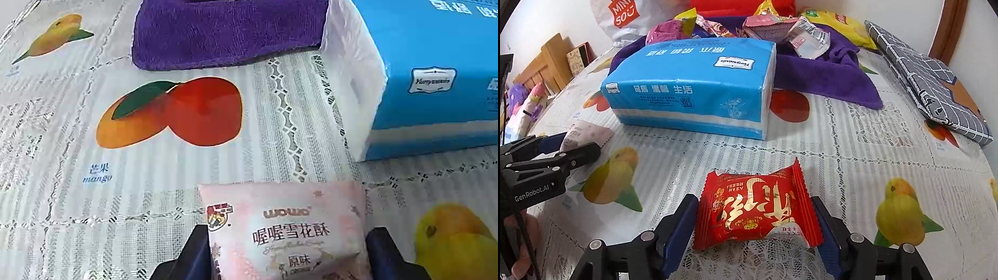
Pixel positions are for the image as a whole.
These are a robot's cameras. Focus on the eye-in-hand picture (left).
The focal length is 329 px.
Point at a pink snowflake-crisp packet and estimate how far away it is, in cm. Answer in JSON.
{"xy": [286, 250], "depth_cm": 9.4}
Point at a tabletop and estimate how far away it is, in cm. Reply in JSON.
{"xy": [45, 154], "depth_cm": 14.8}
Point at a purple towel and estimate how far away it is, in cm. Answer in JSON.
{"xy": [211, 31], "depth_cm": 17.5}
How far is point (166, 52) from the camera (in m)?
0.181
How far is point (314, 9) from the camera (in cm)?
17.6
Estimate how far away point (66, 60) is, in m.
0.203
